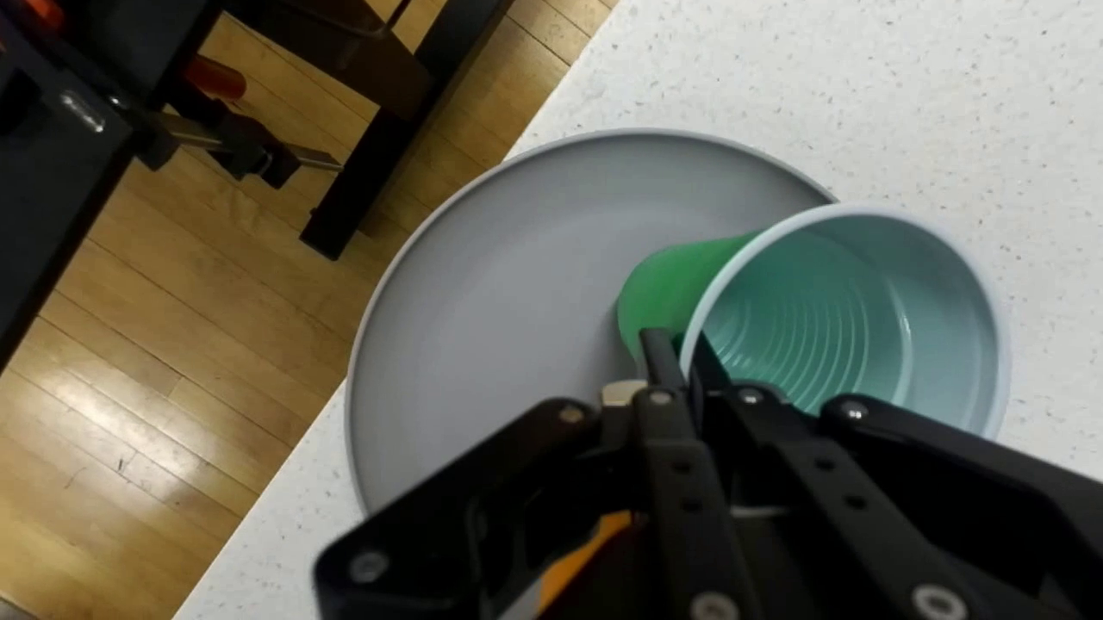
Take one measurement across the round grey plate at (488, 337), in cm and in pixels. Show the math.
Real size ≈ 21.1 cm
Edges: (346, 413), (751, 150)
Size in the image = √((751 - 346)² + (413 - 150)²) = 483 px
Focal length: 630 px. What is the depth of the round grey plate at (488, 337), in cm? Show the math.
Depth = focal length · real size / size in the image = 630 · 21.1 / 483 = 27.5 cm
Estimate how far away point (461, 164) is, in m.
1.120
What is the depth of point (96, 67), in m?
0.268
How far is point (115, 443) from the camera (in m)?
1.192
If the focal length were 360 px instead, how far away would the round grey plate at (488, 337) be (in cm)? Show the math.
Depth = focal length · real size / size in the image = 360 · 21.1 / 483 = 15.7 cm
